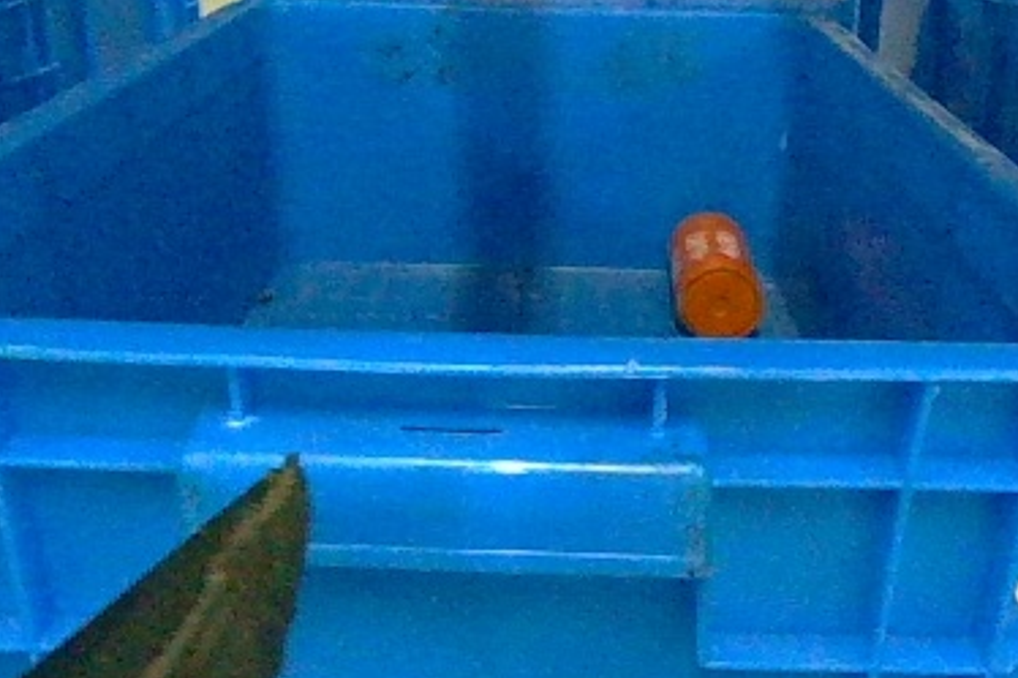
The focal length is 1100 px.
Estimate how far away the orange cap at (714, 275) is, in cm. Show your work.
True span ≈ 4.3 cm
Opposite edges: (672, 279), (756, 272)
Apparent span = √((756 - 672)² + (279 - 272)²) = 84 px
Depth = focal length · true span / apparent span = 1100 · 4.3 / 84 = 56.3 cm
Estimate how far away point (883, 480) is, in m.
0.223
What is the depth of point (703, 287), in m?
0.551
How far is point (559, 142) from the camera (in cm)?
61.7
